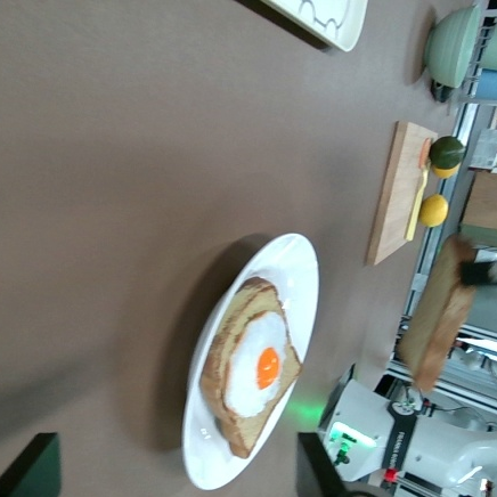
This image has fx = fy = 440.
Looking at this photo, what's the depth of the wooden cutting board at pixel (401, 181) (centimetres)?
roughly 76.7 cm
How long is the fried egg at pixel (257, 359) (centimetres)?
roughly 8.9 cm
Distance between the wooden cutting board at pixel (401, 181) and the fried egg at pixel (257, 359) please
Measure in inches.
roughly 22.0 in
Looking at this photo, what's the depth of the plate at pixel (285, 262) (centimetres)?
roughly 38.4 cm
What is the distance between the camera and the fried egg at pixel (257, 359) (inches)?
roughly 14.1 in
